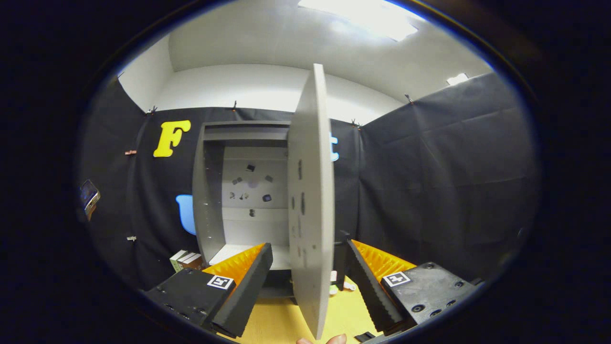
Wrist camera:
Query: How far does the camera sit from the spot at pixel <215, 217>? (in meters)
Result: 0.620 meters
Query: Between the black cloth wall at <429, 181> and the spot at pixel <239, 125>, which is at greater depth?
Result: The black cloth wall at <429, 181>
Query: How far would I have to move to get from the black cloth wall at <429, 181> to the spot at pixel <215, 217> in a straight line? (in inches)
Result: 46.5 inches
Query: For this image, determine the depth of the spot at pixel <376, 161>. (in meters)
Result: 1.312 meters
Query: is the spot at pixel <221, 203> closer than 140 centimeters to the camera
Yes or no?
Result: Yes
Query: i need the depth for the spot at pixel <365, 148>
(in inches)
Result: 58.5 inches
